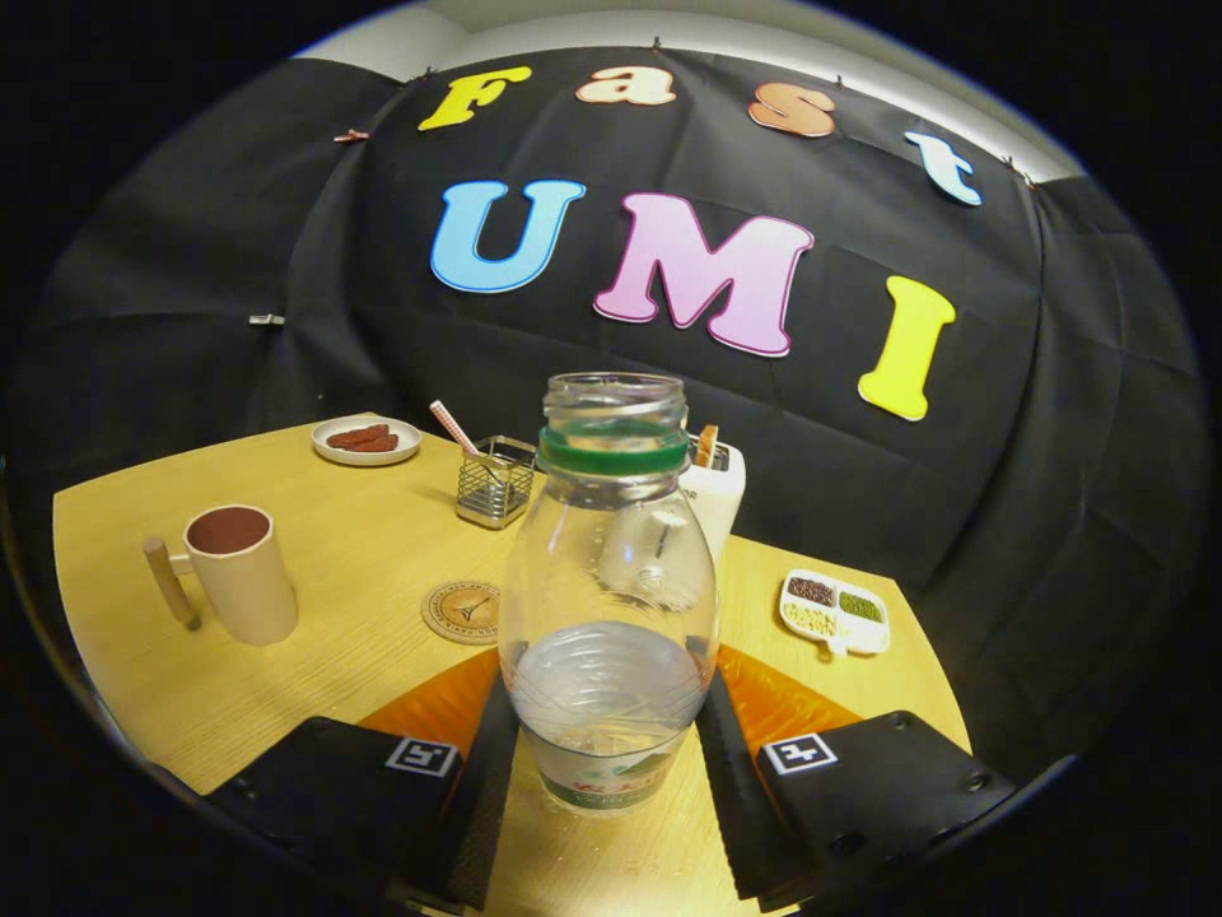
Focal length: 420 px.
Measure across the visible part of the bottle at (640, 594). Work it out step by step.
Real size ≈ 5.4 cm
Endpoints: (504, 594), (716, 594)
Size in the image = 716 − 504 = 212 px
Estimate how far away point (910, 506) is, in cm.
64.8
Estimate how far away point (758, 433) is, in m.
0.684
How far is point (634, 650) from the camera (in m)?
0.092
